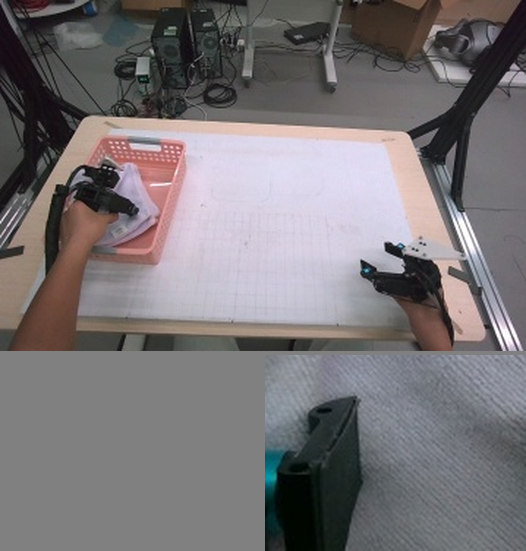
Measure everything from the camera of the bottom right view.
What's the spatial distance between pixel 487,544 and the towel at 454,371? Answer: 1.7 inches
Find the depth of the towel at 454,371. Answer: 3.8 inches
Please tell me the depth of pixel 513,410 as seen from the camera. Answer: 4.0 inches
Depth of pixel 519,409 from the viewer? Answer: 4.0 inches
